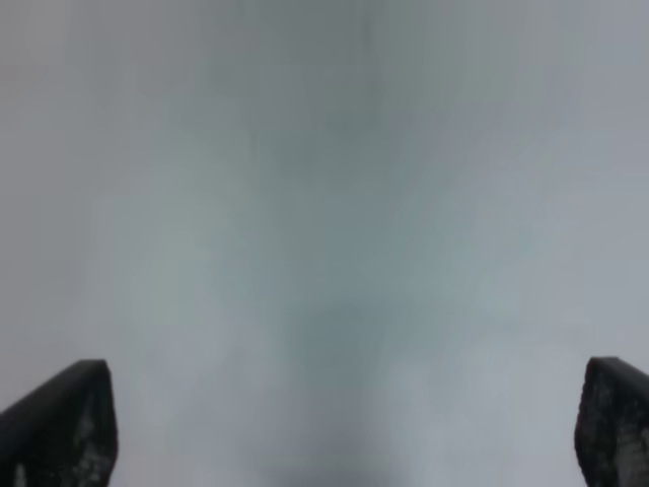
What depth does the camera see the spot at pixel column 176, row 354 at? Round it. Tell me briefly.
32cm from the camera.
how far away is the spot at pixel column 348, row 440 from the camera in this shot
Round it. Tell me briefly.
33cm.
In three-dimensional space, how far apart are the spot at pixel column 628, row 220 and the spot at pixel column 554, row 314? Round it. Tell me briefly.
The distance is about 6cm.
please estimate depth for the spot at pixel column 86, row 258
Round it. Tell me briefly.
Estimated at 32cm.
I need to know: is the spot at pixel column 51, row 296 over 70cm from the camera?
Nope.
Please report the distance between the lens and the spot at pixel column 336, row 185. Round it. Tell me briefly.
The spot at pixel column 336, row 185 sits about 30cm away.
How far off is the spot at pixel column 628, row 220 from whoever took this picture? Round it. Tell me briefly.
The depth is 30cm.
